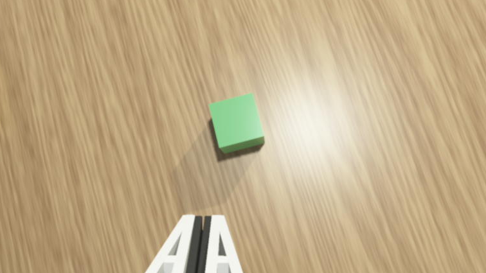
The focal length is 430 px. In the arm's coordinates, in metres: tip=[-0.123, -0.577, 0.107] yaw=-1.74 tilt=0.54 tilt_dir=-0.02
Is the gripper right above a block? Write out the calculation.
Block: pixel (236, 123)
Going straight down, the gripper lands at: (239, 222)
Gap right in the picture ≈ 0.000 m
Gap up in the picture ≈ 0.065 m
Picture right, in the arm's axes = (cos(yaw), sin(yaw)) = (cos(-1.74), sin(-1.74)) = (-0.168, -0.986)
Picture up, in the arm's axes = (-sin(yaw), cos(yaw)) = (0.986, -0.168)
Move = gap right * picture right + gap up * picture up = 0.000 * (-0.168, -0.986) + 0.065 * (0.986, -0.168) = (0.064, -0.011) m
New position = tip + move = (-0.123, -0.577) + (0.064, -0.011) = (-0.059, -0.588) m
Length of the move = sqrt(0.064^2 + (-0.011)^2) = 0.065 m
Lined up (within 0.02 m)? 0.065 >= 0.02, so no
